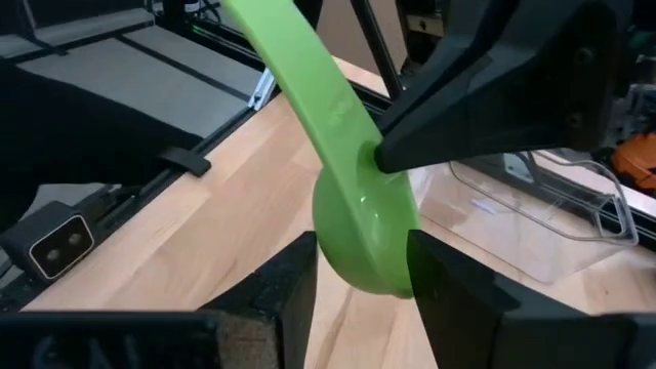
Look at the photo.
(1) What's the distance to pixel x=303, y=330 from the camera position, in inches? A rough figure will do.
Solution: It's about 3 inches away.
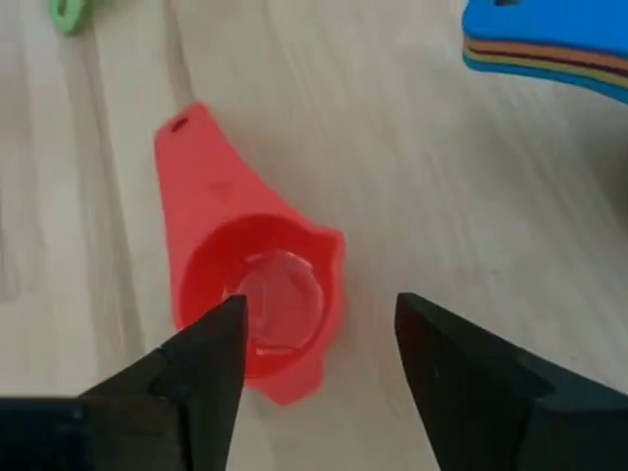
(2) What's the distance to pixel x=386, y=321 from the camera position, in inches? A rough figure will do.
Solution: It's about 6 inches away.
